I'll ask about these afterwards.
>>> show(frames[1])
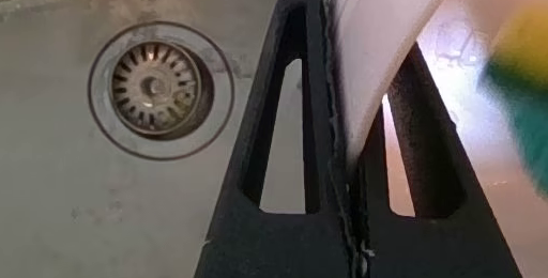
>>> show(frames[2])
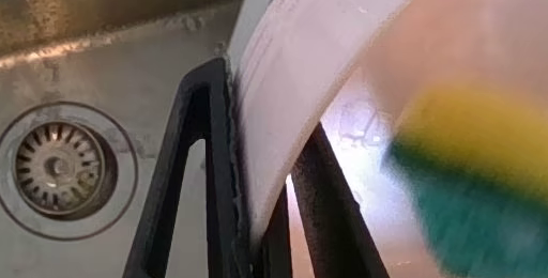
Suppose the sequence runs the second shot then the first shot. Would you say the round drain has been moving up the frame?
yes
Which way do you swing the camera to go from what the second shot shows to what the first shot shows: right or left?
left
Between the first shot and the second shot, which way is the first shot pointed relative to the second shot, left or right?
left
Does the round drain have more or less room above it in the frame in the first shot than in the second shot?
less
